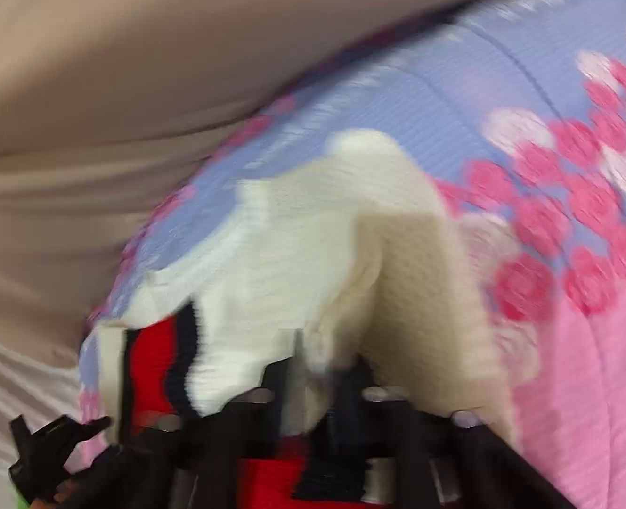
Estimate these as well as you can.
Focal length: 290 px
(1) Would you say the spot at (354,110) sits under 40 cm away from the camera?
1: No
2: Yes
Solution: 2
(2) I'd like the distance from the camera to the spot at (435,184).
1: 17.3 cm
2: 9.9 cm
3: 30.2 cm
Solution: 1
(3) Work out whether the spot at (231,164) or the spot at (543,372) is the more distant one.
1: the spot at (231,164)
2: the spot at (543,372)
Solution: 1
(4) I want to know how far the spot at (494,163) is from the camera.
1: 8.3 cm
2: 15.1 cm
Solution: 2
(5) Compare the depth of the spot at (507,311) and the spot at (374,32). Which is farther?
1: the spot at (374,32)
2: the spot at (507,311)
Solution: 1
